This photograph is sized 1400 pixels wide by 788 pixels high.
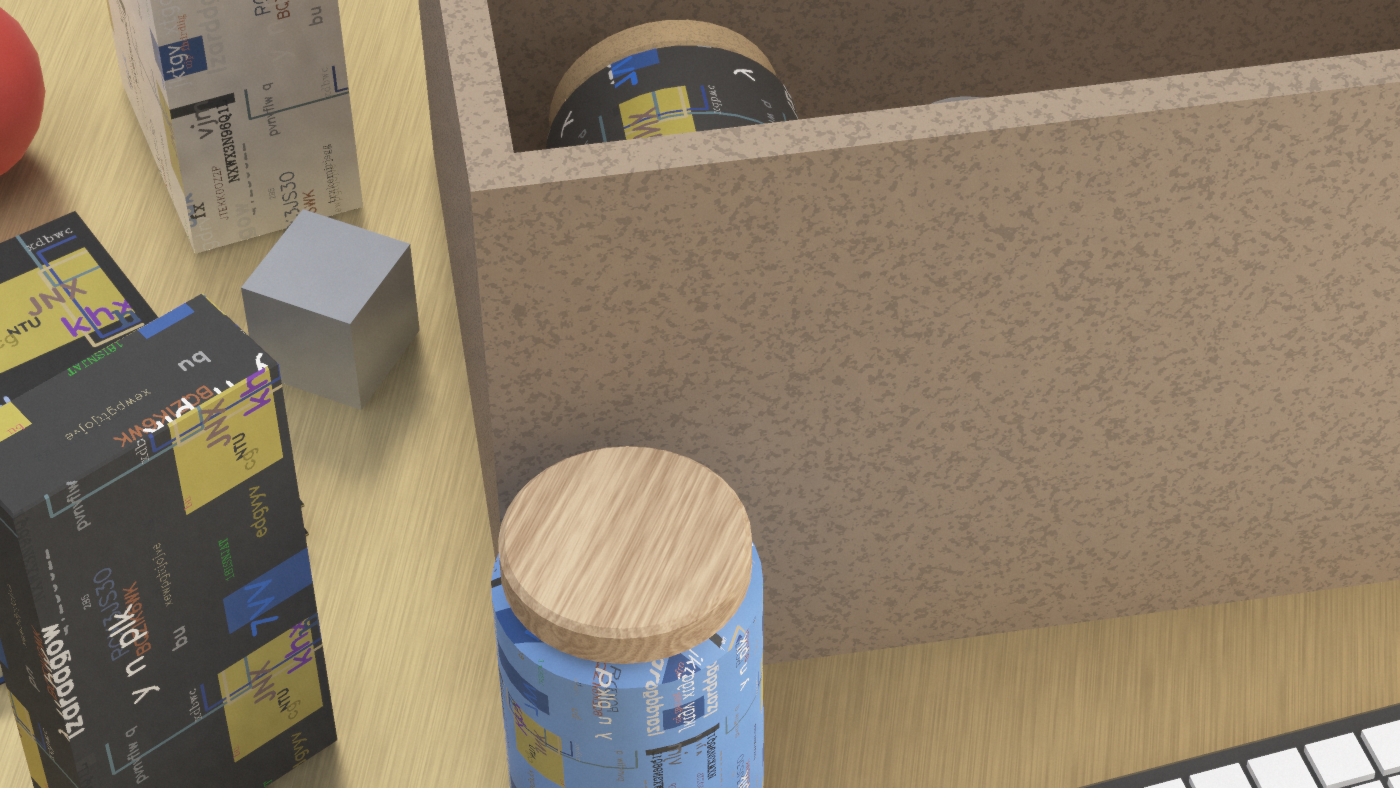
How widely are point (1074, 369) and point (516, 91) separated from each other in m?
0.296

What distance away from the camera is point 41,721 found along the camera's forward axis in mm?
950

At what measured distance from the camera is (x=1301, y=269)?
95.2 cm

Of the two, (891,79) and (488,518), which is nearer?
(488,518)

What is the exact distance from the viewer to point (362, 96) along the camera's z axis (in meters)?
1.238

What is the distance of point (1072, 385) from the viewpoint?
3.193ft

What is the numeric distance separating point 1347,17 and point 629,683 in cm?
46.6

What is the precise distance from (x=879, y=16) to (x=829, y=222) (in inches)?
11.47

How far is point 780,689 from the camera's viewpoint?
1.040 meters

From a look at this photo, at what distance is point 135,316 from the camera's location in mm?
1137

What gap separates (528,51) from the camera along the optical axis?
1.170 m

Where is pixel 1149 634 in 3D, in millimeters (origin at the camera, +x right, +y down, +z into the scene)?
(145, 77, 1053)

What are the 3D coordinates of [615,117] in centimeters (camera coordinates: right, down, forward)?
(-2.8, -9.3, 109.8)

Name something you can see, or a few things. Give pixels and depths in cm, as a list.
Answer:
- jar (629,627): 89.3 cm

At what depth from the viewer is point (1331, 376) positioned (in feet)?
3.244

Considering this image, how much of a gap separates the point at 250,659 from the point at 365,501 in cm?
13.4

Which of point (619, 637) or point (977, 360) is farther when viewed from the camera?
point (977, 360)

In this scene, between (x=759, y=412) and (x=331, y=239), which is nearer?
(x=759, y=412)
